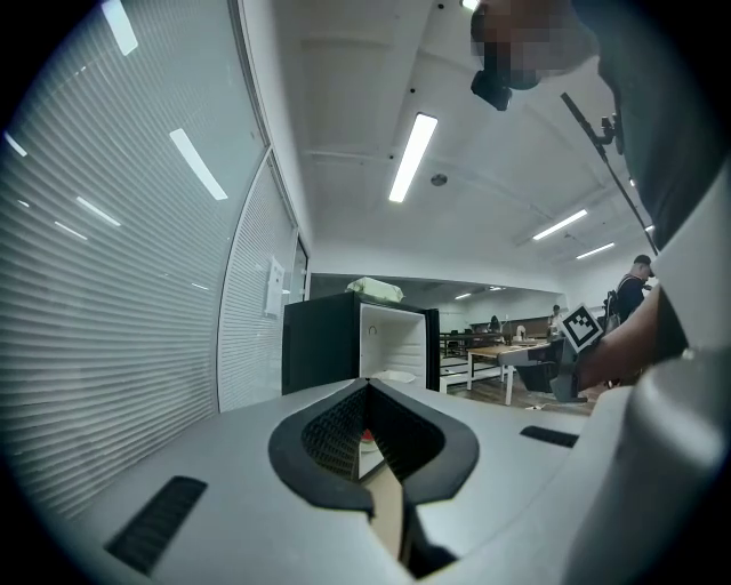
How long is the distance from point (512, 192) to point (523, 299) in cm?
337.1

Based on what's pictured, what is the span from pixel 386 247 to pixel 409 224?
30.18 inches

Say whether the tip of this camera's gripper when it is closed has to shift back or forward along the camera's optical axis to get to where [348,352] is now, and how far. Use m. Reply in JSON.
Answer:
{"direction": "forward", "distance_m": 0.236}

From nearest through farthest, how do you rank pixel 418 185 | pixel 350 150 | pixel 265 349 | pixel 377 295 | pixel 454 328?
pixel 377 295 < pixel 265 349 < pixel 350 150 < pixel 418 185 < pixel 454 328

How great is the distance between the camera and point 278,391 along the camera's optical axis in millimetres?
1421

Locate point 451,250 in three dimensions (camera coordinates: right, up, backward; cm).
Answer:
(186.0, 94.8, -343.0)

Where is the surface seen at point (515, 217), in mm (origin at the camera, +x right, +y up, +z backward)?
(3549, 1824, -3114)

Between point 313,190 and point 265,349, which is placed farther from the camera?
point 313,190

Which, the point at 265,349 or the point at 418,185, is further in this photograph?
the point at 418,185

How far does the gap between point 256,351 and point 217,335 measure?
457 mm

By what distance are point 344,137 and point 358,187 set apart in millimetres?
918

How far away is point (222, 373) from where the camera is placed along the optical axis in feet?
2.21

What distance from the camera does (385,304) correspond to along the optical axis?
1.474ft

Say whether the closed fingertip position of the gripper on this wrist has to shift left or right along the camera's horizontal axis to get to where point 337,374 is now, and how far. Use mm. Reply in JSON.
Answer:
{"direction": "left", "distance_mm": 68}

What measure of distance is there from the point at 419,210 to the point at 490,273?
7.241 ft

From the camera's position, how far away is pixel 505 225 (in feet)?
11.26

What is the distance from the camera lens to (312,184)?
2430mm

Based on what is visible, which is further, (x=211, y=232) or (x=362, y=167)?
(x=362, y=167)

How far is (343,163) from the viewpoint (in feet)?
7.44

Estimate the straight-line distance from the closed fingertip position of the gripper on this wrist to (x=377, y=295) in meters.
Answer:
0.39

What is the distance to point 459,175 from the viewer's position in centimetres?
241.3

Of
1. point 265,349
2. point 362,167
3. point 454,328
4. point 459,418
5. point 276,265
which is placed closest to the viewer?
point 459,418

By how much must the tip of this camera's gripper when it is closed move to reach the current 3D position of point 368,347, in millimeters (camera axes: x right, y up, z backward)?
(5, -166, -584)

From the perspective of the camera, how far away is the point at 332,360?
37.3 centimetres

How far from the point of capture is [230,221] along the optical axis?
0.73 metres

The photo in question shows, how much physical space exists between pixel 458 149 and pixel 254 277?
122.93 inches

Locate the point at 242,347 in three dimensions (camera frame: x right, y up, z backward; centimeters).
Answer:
(-73.9, -32.1, -89.5)
